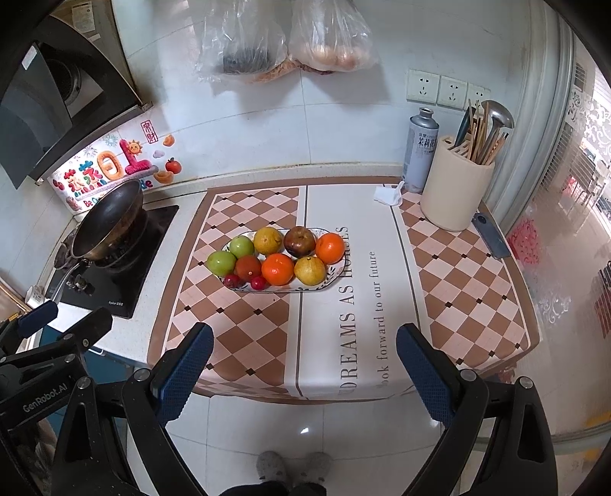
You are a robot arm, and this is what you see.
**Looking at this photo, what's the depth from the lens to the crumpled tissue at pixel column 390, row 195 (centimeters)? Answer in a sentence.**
In this image, the depth of the crumpled tissue at pixel column 390, row 195 is roughly 59.7 centimeters.

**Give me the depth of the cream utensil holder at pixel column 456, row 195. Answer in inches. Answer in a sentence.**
Seen from the camera, the cream utensil holder at pixel column 456, row 195 lies at a depth of 17.1 inches.

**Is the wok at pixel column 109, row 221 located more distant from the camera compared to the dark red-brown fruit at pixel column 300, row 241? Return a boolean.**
True

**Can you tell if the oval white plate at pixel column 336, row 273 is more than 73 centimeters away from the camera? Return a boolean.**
False

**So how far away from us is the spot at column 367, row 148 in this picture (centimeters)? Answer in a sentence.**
The spot at column 367, row 148 is at a depth of 60.5 centimeters.

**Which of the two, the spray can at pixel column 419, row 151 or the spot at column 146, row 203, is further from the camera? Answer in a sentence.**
For the spray can at pixel column 419, row 151 versus the spot at column 146, row 203, the deeper object is the spot at column 146, row 203.

